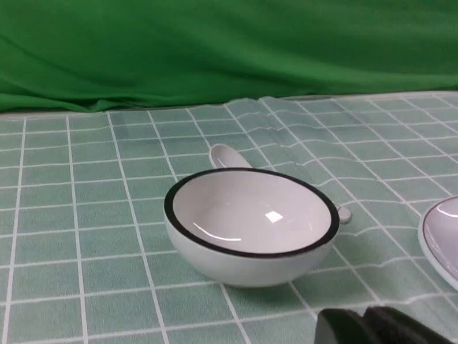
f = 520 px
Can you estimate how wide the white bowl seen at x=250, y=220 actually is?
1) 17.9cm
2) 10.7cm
2
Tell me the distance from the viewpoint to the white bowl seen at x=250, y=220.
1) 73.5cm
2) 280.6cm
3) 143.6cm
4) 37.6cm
4
